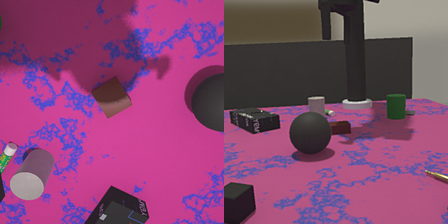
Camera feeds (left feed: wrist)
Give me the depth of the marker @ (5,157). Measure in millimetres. The depth is 261 millimetres.
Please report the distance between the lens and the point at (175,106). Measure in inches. Looks like 10.2 inches.
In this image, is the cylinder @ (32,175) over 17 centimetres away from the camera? yep
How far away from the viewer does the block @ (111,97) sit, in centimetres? About 23.4 centimetres.
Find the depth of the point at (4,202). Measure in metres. 0.303 metres from the camera.
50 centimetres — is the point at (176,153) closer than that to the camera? yep
